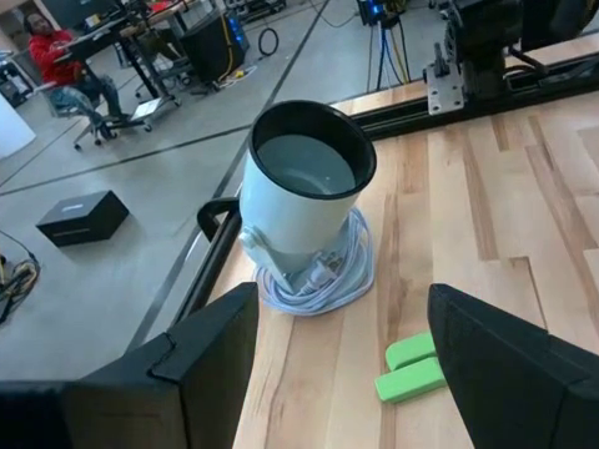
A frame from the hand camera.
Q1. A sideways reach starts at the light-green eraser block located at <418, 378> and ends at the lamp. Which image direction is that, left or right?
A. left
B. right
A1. A

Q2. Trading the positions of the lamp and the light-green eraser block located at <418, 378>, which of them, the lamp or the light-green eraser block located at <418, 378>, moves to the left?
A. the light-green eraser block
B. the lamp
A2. A

